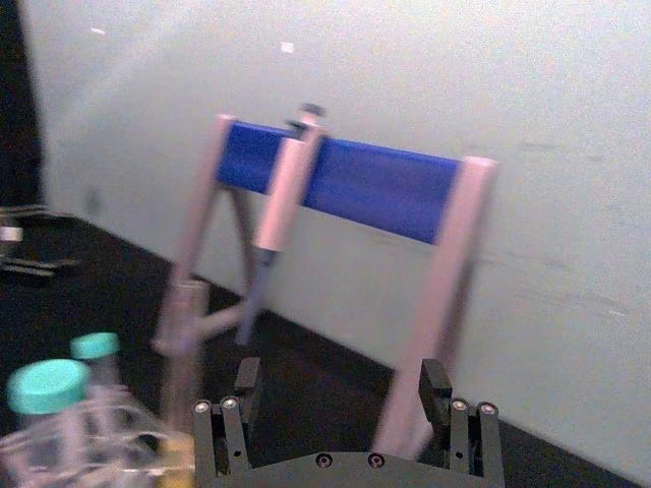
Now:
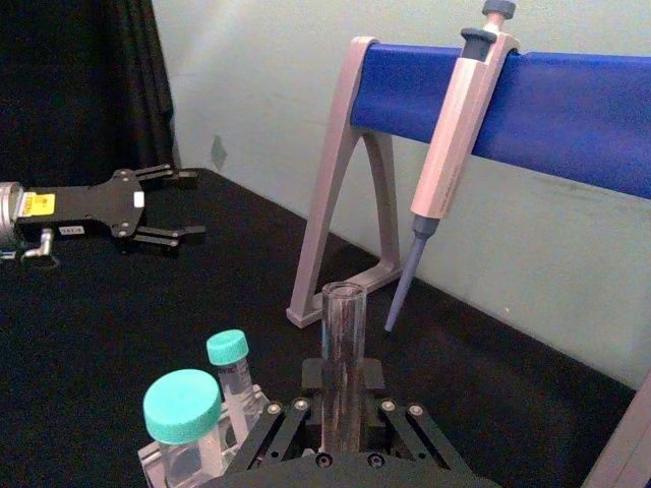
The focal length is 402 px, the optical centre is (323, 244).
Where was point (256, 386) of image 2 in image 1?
[123, 386]
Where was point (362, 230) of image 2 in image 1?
[227, 273]
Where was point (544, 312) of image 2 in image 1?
[370, 333]
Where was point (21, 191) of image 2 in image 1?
out of view
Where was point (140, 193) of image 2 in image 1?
[12, 228]
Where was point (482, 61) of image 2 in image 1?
[301, 141]
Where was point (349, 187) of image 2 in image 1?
[218, 236]
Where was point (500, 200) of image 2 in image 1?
[335, 245]
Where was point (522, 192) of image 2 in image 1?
[349, 239]
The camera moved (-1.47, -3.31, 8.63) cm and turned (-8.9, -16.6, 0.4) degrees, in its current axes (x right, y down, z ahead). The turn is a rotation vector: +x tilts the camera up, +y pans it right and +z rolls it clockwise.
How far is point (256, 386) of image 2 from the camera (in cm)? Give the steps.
Same point in image 1: (123, 386)
Lens distortion: small
Corrected for the turn = (123, 386) rotated by (8.9, 16.6, -0.4) degrees = (259, 310)
Parallax in y = 310 - 386 = -76 px
Pixels from centre = 310 - 244 = 66 px
Depth = (focal length * move down - pixels from centre * move ahead) / parallax = (402 * (-3.31) - 66 * 8.63) / (-76) = (-1330.62 - 569.58) / (-76) = -1900.2 / (-76) = 25.0 cm
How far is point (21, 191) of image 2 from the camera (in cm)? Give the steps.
Same point in image 1: out of view, so can't triangulate
Depth by eye ~ 33.4 cm
